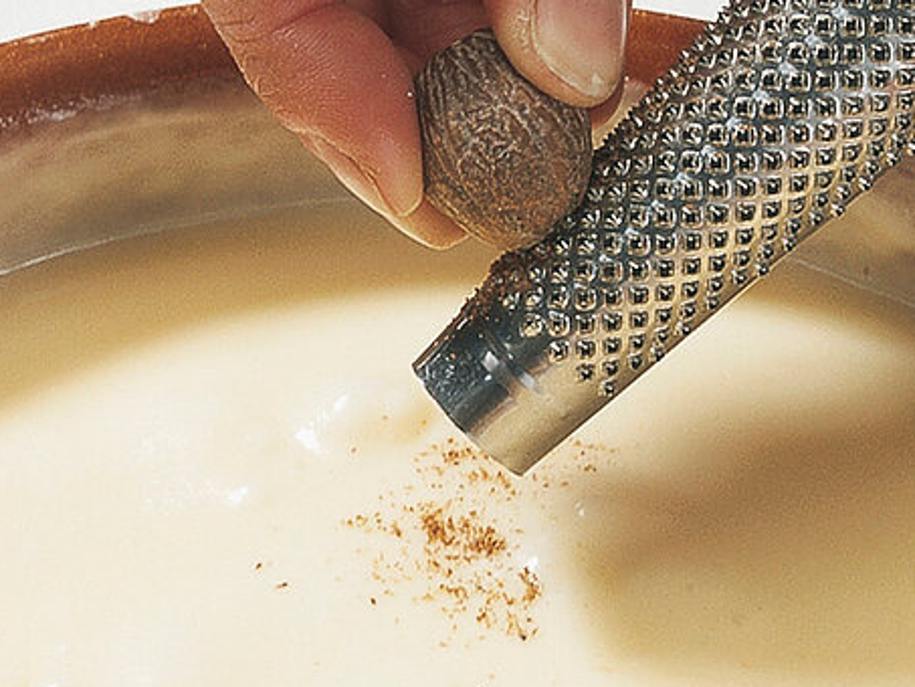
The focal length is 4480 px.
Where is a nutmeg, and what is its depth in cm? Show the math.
Position in the image: (499, 142)
Endpoints: (443, 49), (546, 229)
Apparent span = √((546 − 443)² + (229 − 49)²) = 207 px
Actual span ≈ 2.5 cm
Depth = focal length × actual span / apparent span = 4480 × 2.5 / 207 = 54.1 cm
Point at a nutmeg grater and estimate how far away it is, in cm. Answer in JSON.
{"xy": [863, 39], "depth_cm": 52.6}
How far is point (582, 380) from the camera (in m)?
0.538
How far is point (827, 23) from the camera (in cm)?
52.7
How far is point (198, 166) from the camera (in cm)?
59.6
